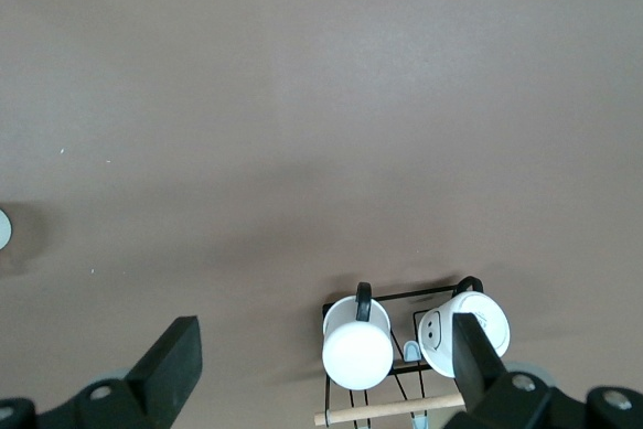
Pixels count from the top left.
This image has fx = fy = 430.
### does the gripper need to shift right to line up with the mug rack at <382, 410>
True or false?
True.

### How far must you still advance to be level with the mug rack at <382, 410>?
Roughly 31.8 centimeters.

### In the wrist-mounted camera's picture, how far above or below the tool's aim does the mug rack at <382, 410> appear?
27.5 centimeters down.

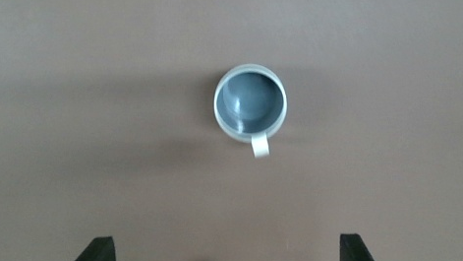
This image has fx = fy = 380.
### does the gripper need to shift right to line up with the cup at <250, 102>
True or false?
True.

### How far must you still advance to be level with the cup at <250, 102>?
Roughly 34.4 centimeters.

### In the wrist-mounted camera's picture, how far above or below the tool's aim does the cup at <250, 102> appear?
2.0 centimeters up.

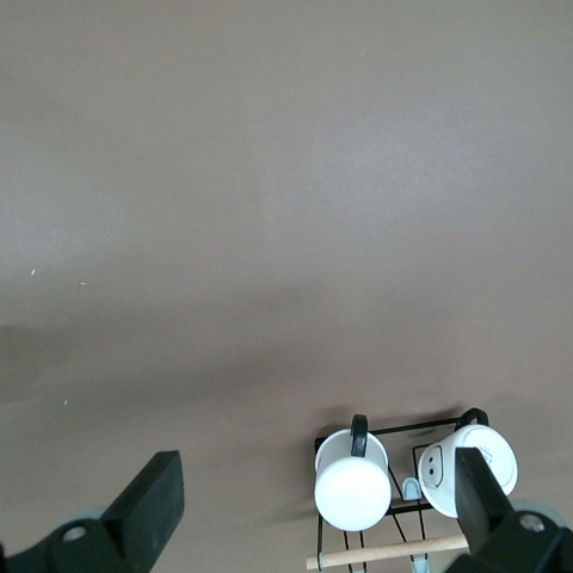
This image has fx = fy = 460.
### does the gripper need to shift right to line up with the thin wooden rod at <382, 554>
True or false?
True.

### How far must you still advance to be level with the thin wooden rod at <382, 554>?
Roughly 31.8 centimeters.

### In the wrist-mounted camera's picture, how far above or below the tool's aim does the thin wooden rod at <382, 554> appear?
27.6 centimeters down.

